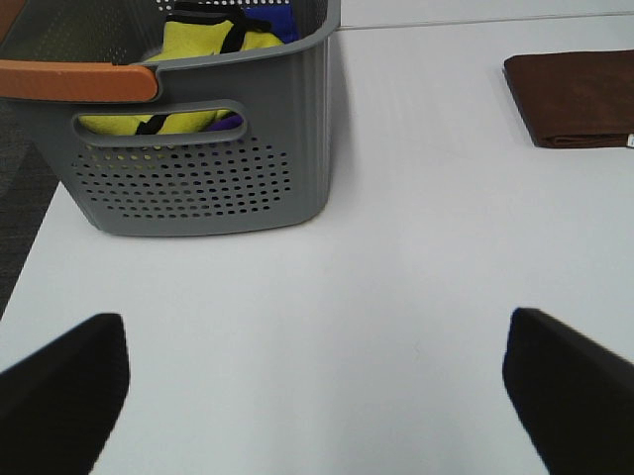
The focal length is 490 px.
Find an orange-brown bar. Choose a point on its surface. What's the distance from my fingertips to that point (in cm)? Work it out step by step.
Where the fingertips would meet: at (314, 344), depth ≈ 12.1 cm
Orange-brown bar: at (74, 80), depth ≈ 29.3 cm
Ahead = object depth − fingertip depth = 29.3 − 12.1 = 17.2 cm
Right of the fingertips ≈ -14.2 cm
Down from the fingertips ≈ -11.2 cm
Straight-line distance = √(ahead² + right² + down²) = √(17.2² + (-14.2)² + (-11.2)²) = 25.0 cm
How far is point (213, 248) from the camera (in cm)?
43.1
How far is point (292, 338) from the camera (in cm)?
37.3
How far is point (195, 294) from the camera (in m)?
0.40
